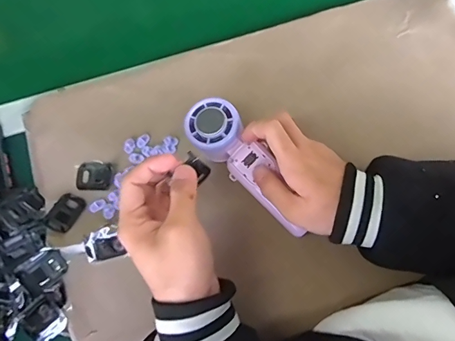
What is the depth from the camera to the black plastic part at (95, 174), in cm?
42.7
